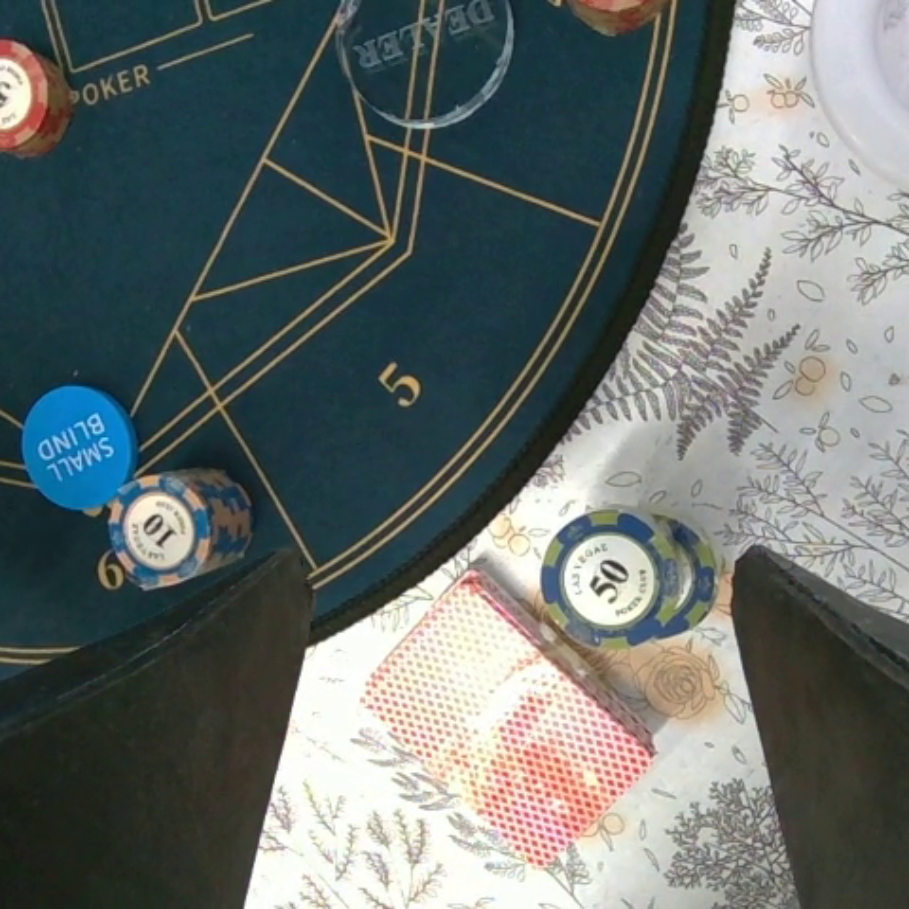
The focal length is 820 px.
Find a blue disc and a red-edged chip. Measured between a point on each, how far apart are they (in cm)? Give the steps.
Blue disc: pixel (76, 425), depth ≈ 32.7 cm
Red-edged chip: pixel (4, 80), depth ≈ 30.9 cm
Difference across the image ≈ 13.2 cm
Depth difference = 32.7 − 30.9 = 1.8 cm
Distance = √(difference across the image² + depth difference²) = √(13.2² + 1.8²) = 13.3 cm
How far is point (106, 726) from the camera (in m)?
0.078
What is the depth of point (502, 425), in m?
0.301
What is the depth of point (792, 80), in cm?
27.7
